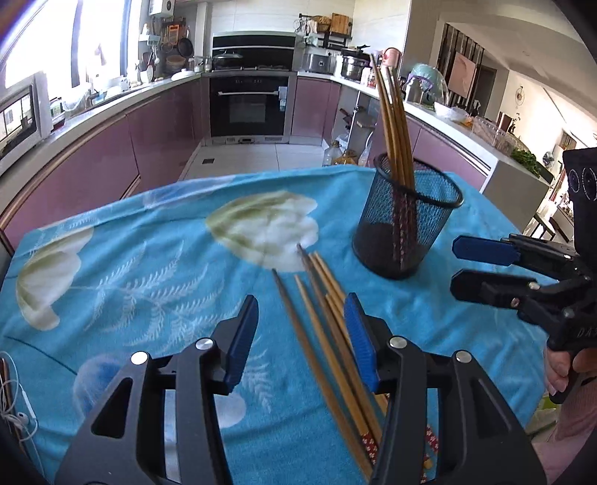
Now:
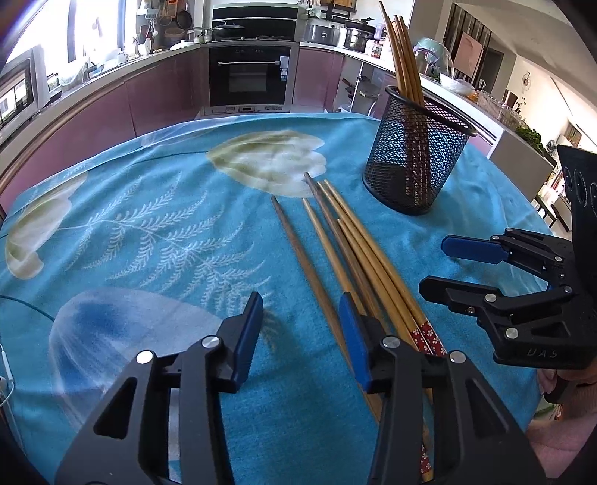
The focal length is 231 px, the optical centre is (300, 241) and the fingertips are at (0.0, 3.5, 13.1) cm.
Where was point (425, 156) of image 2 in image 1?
[412, 229]
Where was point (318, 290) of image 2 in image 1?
[308, 357]
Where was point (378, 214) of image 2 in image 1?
[364, 283]
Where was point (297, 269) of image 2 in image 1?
[289, 343]
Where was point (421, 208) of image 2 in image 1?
[407, 272]
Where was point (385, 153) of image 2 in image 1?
[375, 220]
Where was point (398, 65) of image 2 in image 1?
[388, 128]
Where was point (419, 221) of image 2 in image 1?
[404, 285]
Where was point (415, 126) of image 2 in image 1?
[401, 205]
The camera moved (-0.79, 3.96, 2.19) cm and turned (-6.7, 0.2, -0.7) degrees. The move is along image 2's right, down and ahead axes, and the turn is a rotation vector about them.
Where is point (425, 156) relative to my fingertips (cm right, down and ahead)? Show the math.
Same point in image 1: (412, 229)
Lens distortion: too large to triangulate
Estimated depth ≈ 15.9 cm
Right of the camera ≈ 10.2 cm
Down from the camera ≈ -6.9 cm
From the fingertips = (right, down, depth) - fingertips = (10.2, -6.9, 15.9) - (0.0, 3.5, 13.1) = (10.2, -10.4, 2.8) cm
Between the fingers? no
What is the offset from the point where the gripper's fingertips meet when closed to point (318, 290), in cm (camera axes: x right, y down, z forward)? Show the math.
Same point in image 1: (308, 357)
Lens distortion: too large to triangulate
Estimated depth ≈ 13.7 cm
Right of the camera = (x - centre x) · depth / focal length = (318 - 300) · 13.7 / 231 = 1.1 cm
Down from the camera = (y - centre y) · depth / focal length = (290 - 241) · 13.7 / 231 = 2.9 cm
From the fingertips = (right, down, depth) - fingertips = (1.1, 2.9, 13.7) - (0.0, 3.5, 13.1) = (1.1, -0.6, 0.6) cm
Between the fingers? maybe
